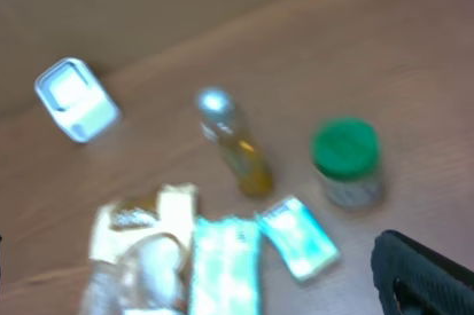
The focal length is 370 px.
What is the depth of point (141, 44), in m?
0.714
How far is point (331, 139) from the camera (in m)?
0.380
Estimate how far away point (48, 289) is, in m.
0.497
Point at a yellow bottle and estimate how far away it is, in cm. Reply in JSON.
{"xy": [225, 125], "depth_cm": 37.3}
